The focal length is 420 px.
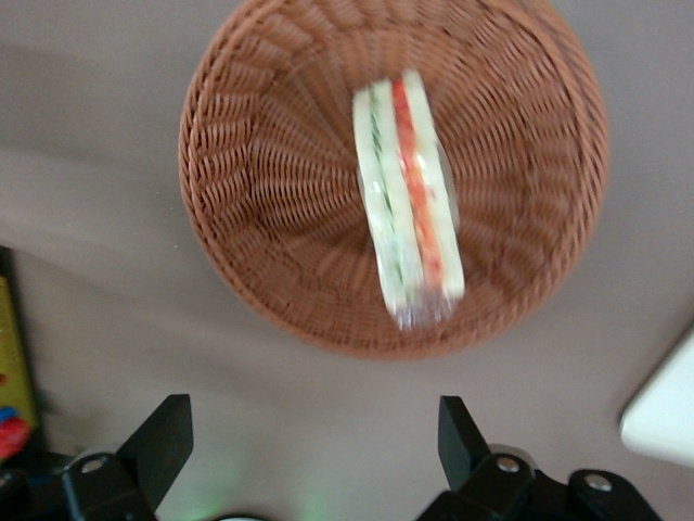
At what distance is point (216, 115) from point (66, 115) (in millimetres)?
148

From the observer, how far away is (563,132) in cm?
27.8

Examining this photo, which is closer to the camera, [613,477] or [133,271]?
[613,477]

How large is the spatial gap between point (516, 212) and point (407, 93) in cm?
13.2

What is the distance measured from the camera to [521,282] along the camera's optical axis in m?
0.327

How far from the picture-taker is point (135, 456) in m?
0.112

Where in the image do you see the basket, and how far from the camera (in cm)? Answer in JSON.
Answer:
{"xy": [249, 217], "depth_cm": 35.7}

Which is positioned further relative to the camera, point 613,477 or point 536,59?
point 536,59

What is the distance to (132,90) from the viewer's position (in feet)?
1.078

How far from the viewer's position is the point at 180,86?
1.058ft

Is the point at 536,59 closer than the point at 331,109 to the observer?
Yes

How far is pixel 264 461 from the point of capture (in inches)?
21.16

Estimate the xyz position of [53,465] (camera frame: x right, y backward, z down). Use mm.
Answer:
(-396, -560, 266)

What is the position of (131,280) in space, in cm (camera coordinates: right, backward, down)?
(-21.8, -41.9, 1.4)

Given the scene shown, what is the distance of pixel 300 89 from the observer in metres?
0.306

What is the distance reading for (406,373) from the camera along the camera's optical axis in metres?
0.439

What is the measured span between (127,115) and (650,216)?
1.402ft

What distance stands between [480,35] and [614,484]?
0.865 feet
